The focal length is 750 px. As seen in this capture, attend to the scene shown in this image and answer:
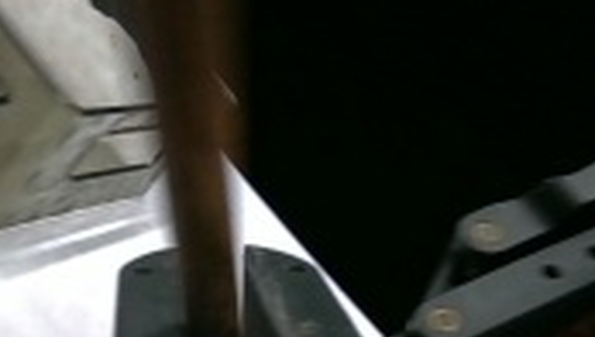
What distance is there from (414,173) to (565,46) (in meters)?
0.251

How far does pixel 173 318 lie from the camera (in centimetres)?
9.0

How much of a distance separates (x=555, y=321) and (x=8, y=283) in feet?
0.715

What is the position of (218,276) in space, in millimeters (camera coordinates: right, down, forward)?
(-9, 12, 82)

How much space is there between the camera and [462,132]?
1.129 metres

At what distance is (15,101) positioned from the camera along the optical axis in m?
0.276

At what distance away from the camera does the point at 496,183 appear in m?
1.124

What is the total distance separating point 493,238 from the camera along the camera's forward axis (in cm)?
15.6

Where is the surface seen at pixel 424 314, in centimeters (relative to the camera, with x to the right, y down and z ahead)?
(2.3, 2.8, 14.6)

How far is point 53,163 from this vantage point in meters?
0.294

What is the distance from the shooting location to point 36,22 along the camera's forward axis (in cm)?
44.6

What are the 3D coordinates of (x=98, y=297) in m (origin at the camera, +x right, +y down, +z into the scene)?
(-0.092, 0.059, 0.331)

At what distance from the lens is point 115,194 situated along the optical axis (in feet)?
1.274

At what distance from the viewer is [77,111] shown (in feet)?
0.906
